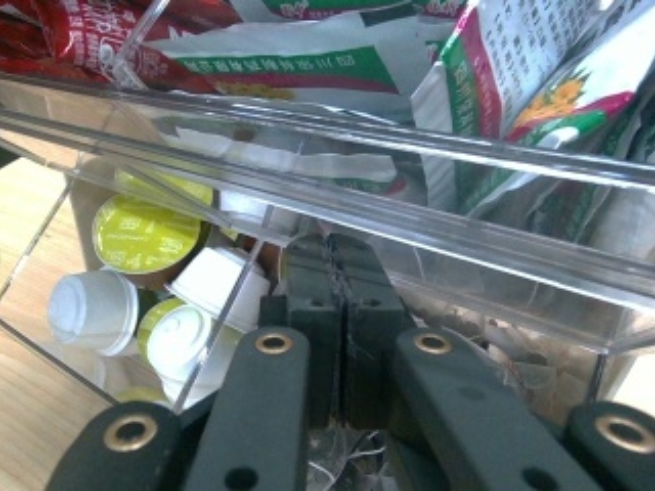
Input: Can you tell me whether the spot at pixel (545, 33) or the spot at pixel (351, 373) is closer to the camera?
Output: spot at pixel (351, 373)
Input: Estimate the real-world distance between the spot at pixel (308, 273) and the spot at pixel (351, 373). [millimetres] Digits only.
Output: 23
Input: What distance separates the spot at pixel (308, 273) from the camera in millimetres? Digits only.
Output: 92
